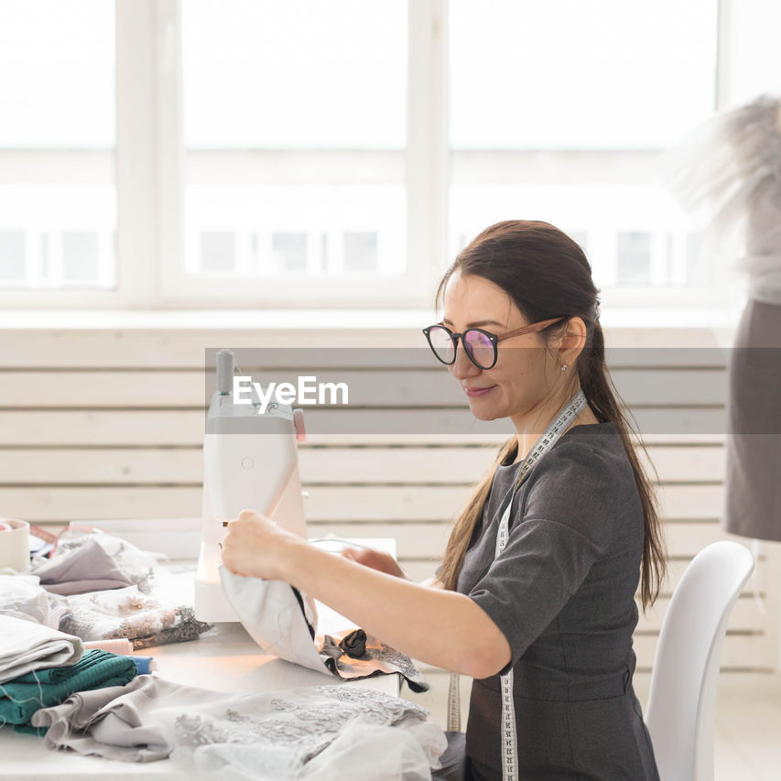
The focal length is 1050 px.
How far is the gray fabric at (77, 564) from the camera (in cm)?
167.3
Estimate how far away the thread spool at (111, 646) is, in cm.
139.8
